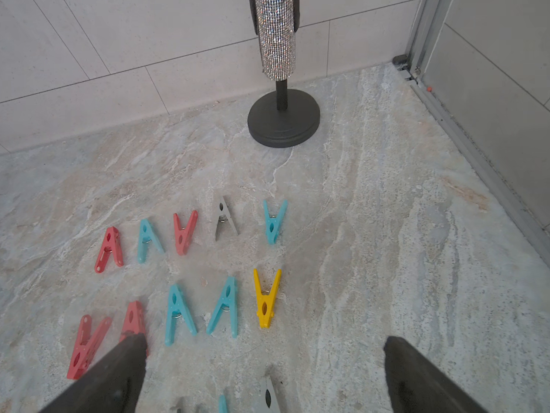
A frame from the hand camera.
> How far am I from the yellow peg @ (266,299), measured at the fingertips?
The straight-line distance between the gripper tips and the yellow peg @ (266,299) is 6.2 inches.
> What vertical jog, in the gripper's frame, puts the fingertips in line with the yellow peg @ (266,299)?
In the gripper's frame, the vertical correction needed to align with the yellow peg @ (266,299) is 4.0 inches down.
